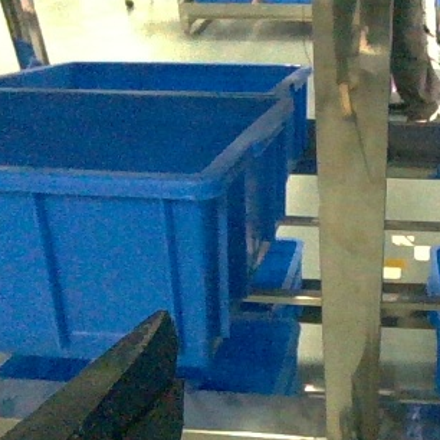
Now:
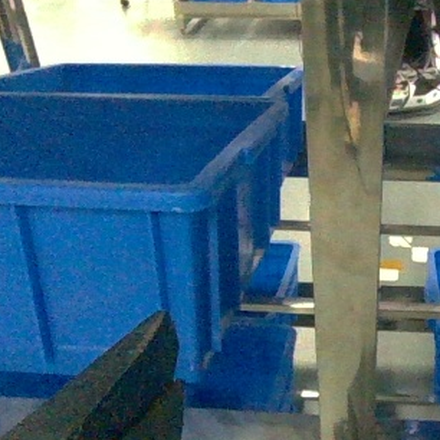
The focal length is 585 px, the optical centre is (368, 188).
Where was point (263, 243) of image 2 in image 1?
[269, 236]
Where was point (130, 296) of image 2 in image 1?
[142, 283]
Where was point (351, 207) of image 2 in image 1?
[357, 192]
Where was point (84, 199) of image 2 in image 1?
[99, 187]
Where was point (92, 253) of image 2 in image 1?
[106, 240]
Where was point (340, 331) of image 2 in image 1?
[345, 313]
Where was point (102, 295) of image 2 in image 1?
[115, 281]
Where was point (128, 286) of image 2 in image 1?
[140, 273]
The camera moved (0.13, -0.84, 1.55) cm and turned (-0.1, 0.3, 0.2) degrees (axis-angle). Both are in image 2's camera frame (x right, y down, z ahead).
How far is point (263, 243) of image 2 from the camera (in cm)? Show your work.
Same point in image 1: (269, 236)
Lens distortion: small
Without the rotation = (269, 236) rotated by (0.1, -0.3, -0.2) degrees = (266, 235)
Disparity in y = 235 - 243 = -8 px, too small to triangulate
Depth: about 67.4 cm
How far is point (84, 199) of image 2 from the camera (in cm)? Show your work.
Same point in image 1: (99, 187)
Lens distortion: small
Without the rotation = (99, 187) rotated by (0.1, -0.3, -0.2) degrees = (95, 187)
Disparity in y = 187 - 199 = -12 px
Pixels from centre = 187 - 188 = -1 px
Depth = (focal length * move down - pixels from centre * move ahead) / disparity = (585 * (-0.84) - (-1) * 1.55) / (-12) = (-491.4 - (-1.55)) / (-12) = -489.85 / (-12) = 40.8 cm
